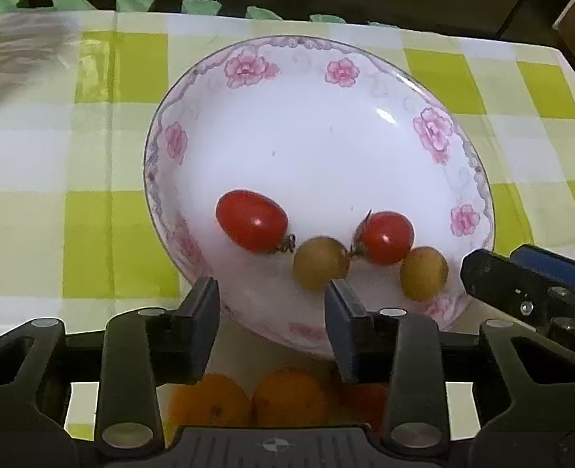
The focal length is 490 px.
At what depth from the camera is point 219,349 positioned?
0.214 metres

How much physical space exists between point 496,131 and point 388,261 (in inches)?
6.24

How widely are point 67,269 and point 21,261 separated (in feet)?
0.075

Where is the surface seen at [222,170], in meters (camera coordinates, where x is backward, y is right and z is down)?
(-0.244, -0.032, -0.032)

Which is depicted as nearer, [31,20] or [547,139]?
[31,20]

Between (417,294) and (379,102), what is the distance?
12.0cm

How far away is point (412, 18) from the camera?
0.338 meters

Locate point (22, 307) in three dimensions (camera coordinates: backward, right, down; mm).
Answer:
(-194, -116, 35)

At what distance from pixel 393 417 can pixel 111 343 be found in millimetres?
54

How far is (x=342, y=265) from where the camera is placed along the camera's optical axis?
21.9 cm

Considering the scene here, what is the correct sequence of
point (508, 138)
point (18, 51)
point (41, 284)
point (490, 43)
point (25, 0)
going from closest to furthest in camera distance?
1. point (41, 284)
2. point (18, 51)
3. point (25, 0)
4. point (508, 138)
5. point (490, 43)

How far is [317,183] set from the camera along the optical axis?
0.847 feet

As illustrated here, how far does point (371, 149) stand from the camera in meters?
0.276

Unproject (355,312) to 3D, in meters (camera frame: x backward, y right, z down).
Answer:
(-0.118, 0.017, 0.019)

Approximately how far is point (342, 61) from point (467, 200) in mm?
108

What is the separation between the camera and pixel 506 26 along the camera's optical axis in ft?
1.137

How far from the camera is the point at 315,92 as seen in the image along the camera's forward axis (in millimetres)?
276

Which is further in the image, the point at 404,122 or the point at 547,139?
the point at 547,139

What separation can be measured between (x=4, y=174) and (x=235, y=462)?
0.706 feet

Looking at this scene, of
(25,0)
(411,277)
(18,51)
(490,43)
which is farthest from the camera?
(490,43)

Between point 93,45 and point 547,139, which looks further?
point 547,139

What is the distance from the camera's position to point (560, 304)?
126 mm

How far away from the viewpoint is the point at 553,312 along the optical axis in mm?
129
